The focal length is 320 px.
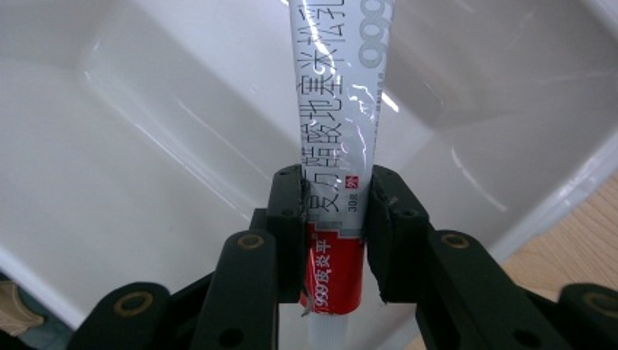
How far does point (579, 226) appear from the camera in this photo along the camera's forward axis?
0.676 feet

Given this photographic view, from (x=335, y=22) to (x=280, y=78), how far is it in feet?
0.446

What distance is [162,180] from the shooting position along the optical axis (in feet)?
0.724

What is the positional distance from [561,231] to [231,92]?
23.8cm

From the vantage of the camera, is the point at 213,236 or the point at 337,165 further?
the point at 213,236

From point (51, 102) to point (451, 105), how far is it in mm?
244

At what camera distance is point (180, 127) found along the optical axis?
222 millimetres

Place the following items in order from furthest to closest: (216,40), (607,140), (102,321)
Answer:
(216,40) > (607,140) > (102,321)

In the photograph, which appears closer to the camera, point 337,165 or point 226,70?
point 337,165

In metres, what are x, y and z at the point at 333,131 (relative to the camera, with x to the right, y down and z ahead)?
(0.007, -0.011, 0.086)

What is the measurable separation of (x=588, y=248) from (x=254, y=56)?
0.833ft

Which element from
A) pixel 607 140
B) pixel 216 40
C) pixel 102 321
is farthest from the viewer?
pixel 216 40

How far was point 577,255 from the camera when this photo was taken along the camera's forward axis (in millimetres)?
210

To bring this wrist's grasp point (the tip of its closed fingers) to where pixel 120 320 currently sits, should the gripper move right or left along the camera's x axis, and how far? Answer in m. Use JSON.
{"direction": "left", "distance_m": 0.040}

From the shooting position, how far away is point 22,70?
0.188m

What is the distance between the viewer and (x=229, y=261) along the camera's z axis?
0.207 ft

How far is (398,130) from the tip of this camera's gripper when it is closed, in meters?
0.111

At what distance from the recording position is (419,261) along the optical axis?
0.250 feet

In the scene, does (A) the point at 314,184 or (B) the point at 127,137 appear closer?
(A) the point at 314,184

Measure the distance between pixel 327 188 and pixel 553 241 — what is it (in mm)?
202

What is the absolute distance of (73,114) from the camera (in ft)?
0.649

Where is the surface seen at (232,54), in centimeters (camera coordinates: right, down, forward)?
(-5.0, -7.9, 20.8)

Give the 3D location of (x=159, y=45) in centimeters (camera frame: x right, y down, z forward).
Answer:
(-10.0, -8.7, 21.2)

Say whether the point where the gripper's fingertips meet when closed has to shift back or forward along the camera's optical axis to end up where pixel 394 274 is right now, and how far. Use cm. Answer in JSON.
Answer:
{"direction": "back", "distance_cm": 3.5}

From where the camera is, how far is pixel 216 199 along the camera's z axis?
0.744 ft

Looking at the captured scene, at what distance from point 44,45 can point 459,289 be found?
259 millimetres

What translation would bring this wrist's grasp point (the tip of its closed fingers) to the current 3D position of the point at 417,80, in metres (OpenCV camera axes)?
(0.059, -0.065, 0.085)
